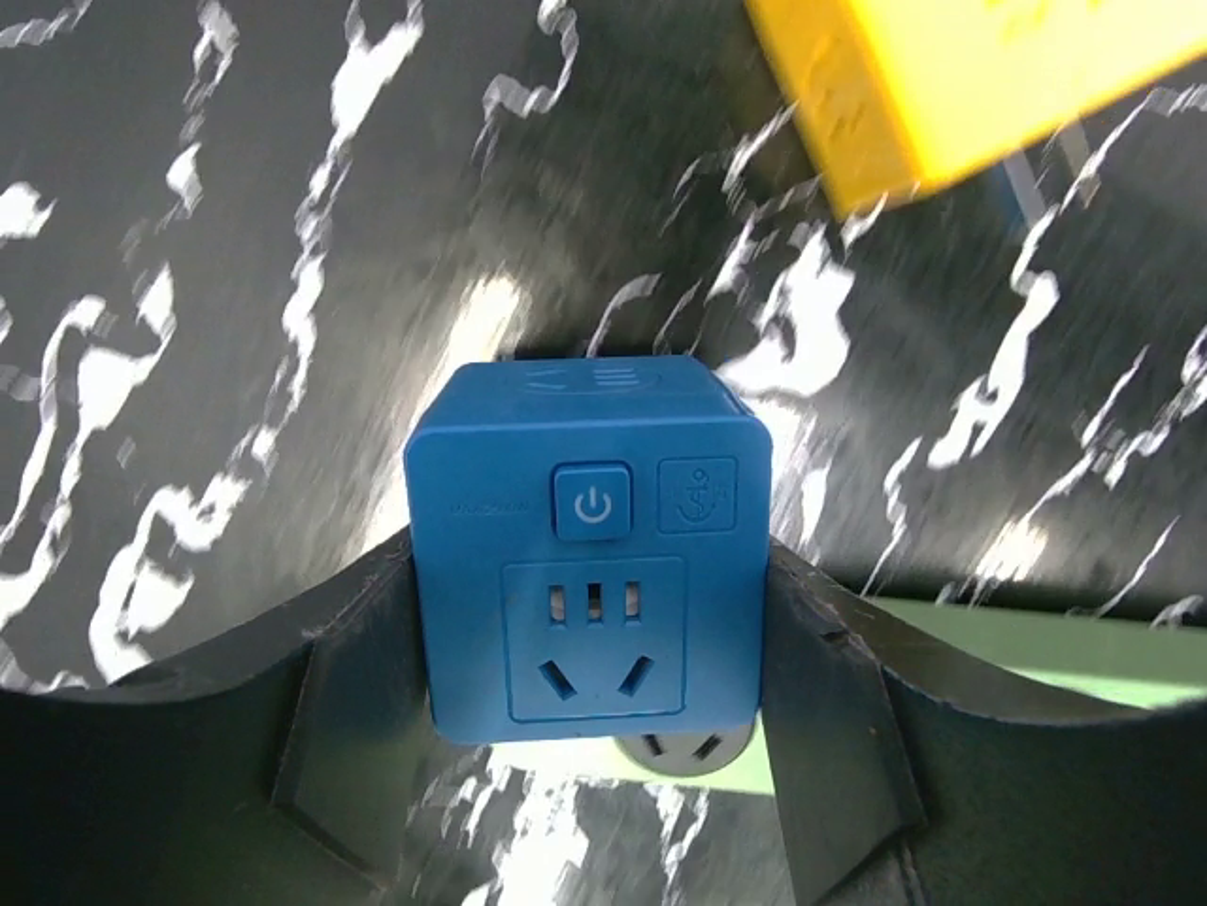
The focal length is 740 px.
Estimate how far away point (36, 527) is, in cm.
20.9
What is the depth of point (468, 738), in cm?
12.8
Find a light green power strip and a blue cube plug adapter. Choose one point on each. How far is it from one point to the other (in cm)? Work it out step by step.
Light green power strip: at (1138, 665), depth ≈ 19.1 cm
Blue cube plug adapter: at (589, 491), depth ≈ 11.7 cm
Difference across the image ≈ 15.1 cm
Depth difference = 19.1 - 11.7 = 7.4 cm
Distance = sqrt(difference across the image^2 + depth difference^2) = sqrt(15.1^2 + 7.4^2) = 16.8 cm
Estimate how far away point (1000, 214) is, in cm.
18.3
